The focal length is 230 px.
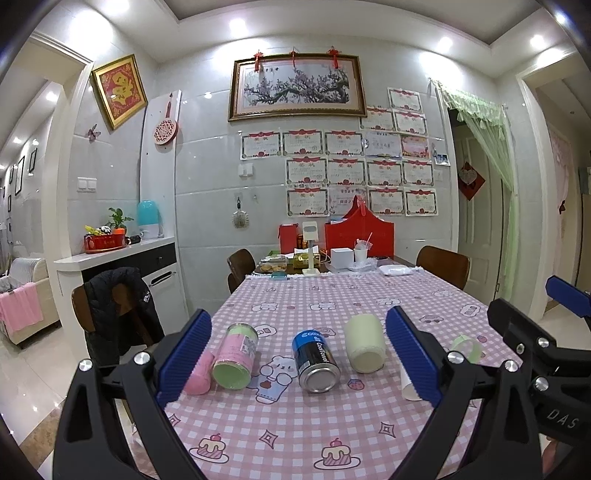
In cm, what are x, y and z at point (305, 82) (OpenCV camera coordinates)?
(5.4, -116.5, 130.4)

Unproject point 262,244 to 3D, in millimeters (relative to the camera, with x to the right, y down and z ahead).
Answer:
(-230, -14, 1499)

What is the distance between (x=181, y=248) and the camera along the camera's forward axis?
59.76 inches

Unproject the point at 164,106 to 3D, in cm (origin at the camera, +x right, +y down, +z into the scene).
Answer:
(-105.1, -110.8, 131.9)

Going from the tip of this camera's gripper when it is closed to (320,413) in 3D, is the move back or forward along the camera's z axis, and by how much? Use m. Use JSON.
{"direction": "forward", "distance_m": 0.133}

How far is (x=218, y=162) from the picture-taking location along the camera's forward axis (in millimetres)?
1423

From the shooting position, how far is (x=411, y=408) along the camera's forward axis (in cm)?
24.2

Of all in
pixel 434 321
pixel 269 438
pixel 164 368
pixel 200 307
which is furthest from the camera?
pixel 200 307

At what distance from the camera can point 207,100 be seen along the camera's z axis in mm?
1349

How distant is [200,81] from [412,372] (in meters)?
2.01

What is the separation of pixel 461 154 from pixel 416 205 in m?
1.26

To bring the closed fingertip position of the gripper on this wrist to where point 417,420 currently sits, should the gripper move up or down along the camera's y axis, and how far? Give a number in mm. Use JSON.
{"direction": "down", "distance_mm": 207}

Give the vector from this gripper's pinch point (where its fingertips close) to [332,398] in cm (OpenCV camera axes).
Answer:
(5.4, 19.9, 16.3)

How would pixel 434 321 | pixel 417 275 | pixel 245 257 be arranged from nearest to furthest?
pixel 434 321 < pixel 417 275 < pixel 245 257

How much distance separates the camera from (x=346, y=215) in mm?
1417

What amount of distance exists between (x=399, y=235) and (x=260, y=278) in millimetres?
1022

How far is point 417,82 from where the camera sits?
1.27 meters

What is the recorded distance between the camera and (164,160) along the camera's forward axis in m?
1.39

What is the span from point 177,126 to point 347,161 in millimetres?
1257

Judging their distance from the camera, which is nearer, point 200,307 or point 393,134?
point 393,134

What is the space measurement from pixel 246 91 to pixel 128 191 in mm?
1120

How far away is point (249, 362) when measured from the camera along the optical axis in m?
0.33

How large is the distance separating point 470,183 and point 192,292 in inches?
111.04

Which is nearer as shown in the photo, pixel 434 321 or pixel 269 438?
pixel 269 438

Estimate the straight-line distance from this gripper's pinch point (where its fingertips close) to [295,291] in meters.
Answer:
0.68

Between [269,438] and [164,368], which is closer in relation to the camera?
[164,368]

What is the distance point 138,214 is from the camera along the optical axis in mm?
1320
